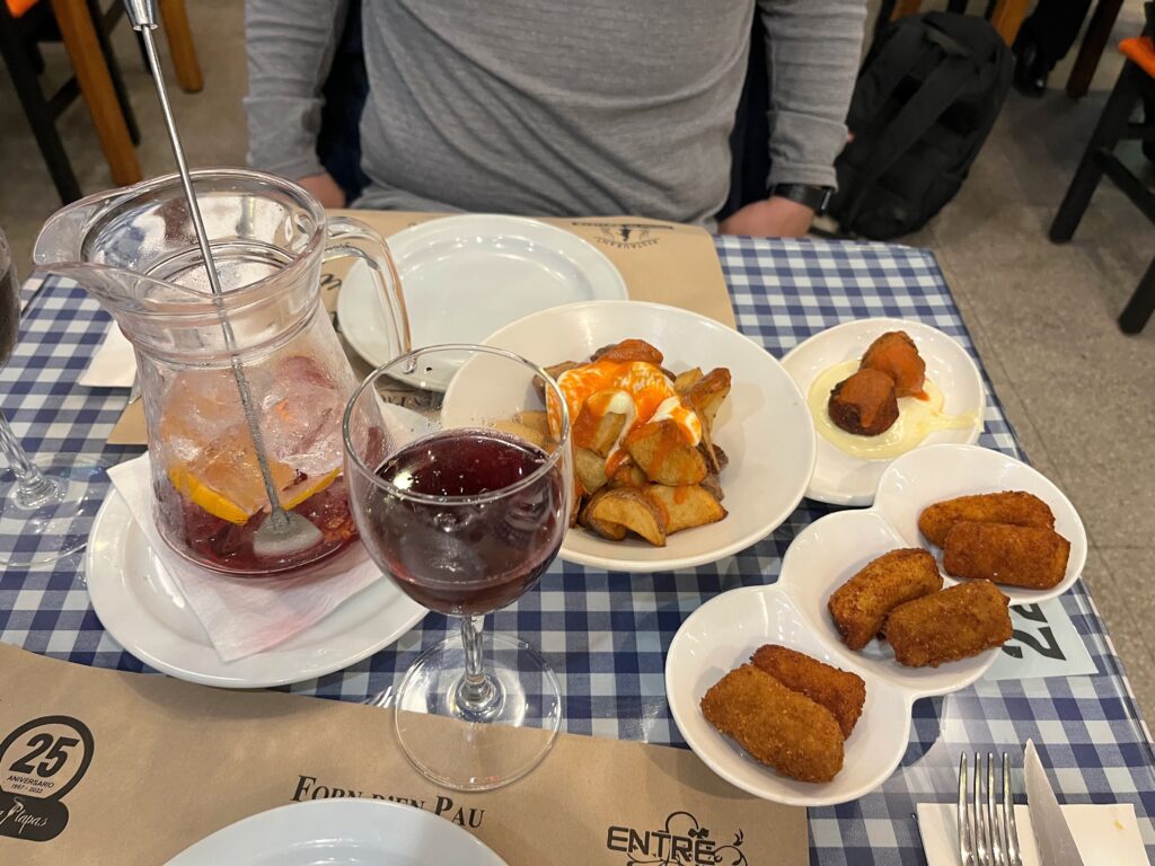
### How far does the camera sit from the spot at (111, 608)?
53.5 cm

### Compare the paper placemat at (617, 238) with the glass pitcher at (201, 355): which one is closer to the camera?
the glass pitcher

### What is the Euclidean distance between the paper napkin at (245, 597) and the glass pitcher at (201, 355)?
11.8 cm

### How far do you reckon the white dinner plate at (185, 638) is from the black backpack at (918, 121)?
114.8 cm

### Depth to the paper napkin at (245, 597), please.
53.4 cm

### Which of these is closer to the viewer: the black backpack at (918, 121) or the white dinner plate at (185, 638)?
the white dinner plate

